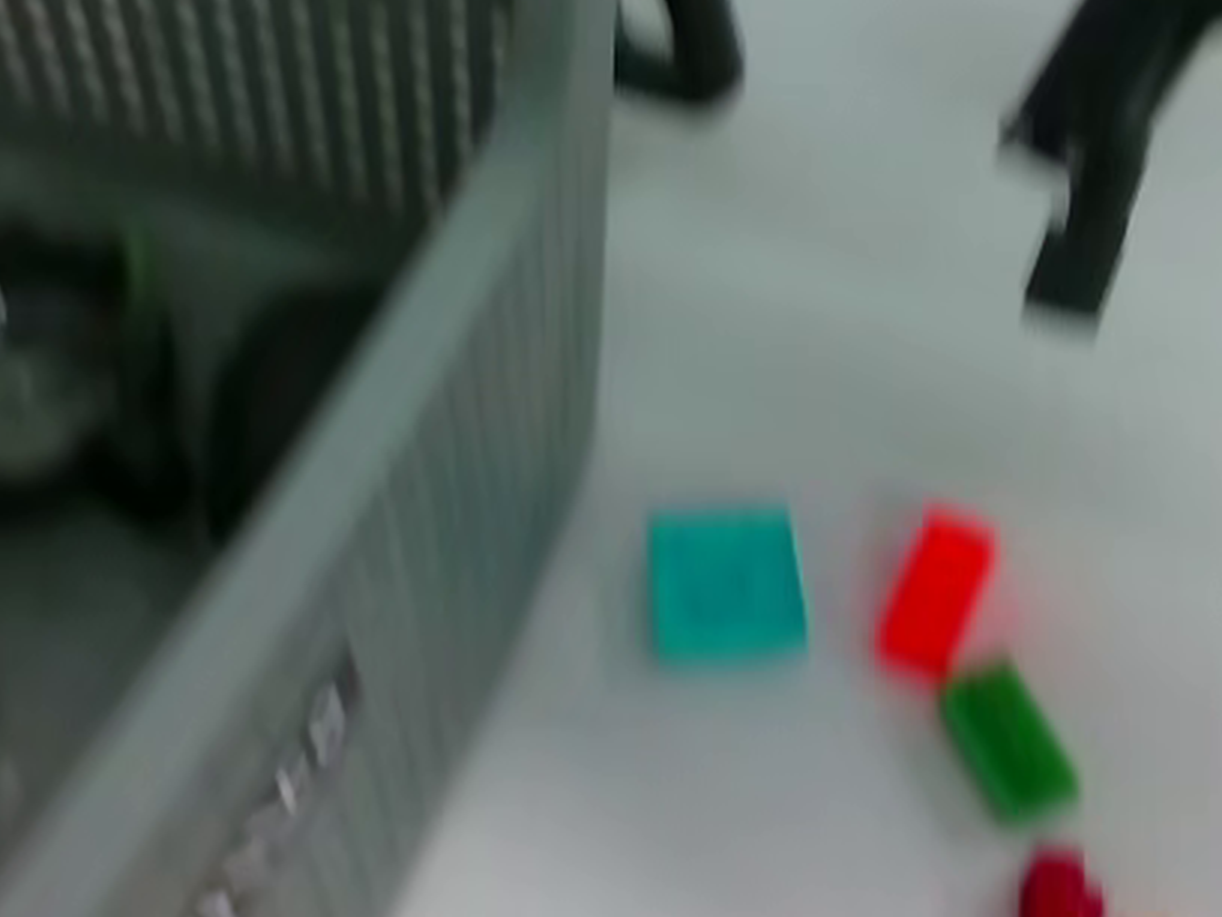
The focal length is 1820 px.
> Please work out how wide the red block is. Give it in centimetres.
about 1.6 centimeters
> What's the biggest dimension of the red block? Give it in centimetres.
about 3.4 centimeters
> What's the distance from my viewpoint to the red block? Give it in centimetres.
about 38.2 centimeters
